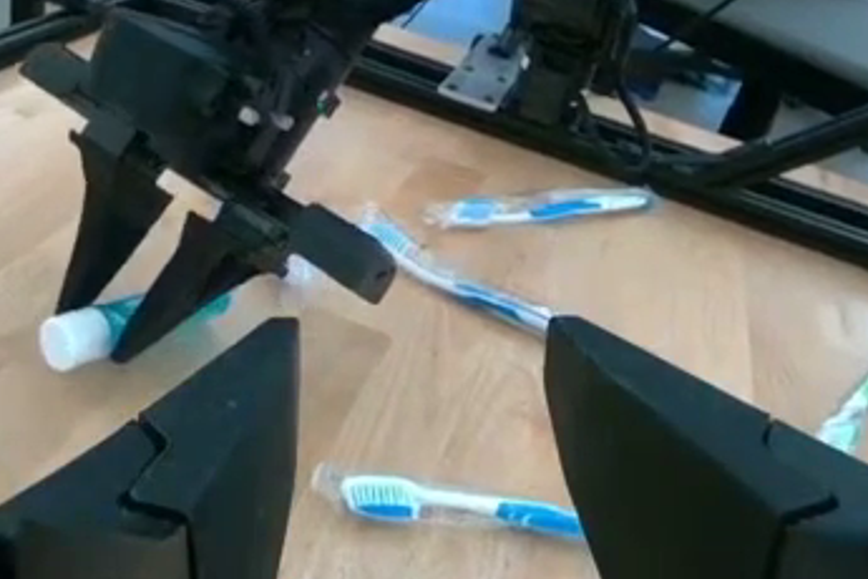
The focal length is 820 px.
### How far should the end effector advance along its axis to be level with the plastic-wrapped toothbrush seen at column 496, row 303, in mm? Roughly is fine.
311

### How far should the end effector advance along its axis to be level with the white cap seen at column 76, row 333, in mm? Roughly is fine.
192

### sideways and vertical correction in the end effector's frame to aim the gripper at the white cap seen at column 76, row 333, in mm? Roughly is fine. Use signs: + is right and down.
(-118, 106)

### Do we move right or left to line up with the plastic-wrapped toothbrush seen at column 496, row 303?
right

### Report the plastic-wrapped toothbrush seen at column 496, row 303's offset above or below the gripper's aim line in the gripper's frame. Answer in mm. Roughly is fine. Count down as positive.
152

